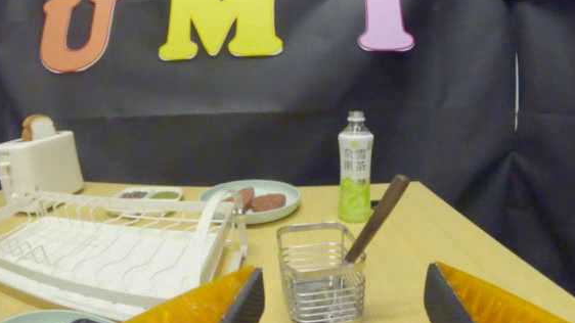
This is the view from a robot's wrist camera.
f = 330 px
far object the basket at column 320, row 275 vs the dish rack at column 93, row 250:
The dish rack.
far object pixel column 446, row 239 vs pixel column 311, row 216:
Pixel column 311, row 216.
far object pixel column 371, row 283 vs pixel column 91, row 246:
Pixel column 91, row 246.
far object pixel column 302, row 67 vs pixel column 565, row 298:
Pixel column 302, row 67.
pixel column 231, row 234 camera distance:
20.6 inches.
the basket at column 320, row 275 to the dish rack at column 93, row 250 straight line:
14.1 inches.
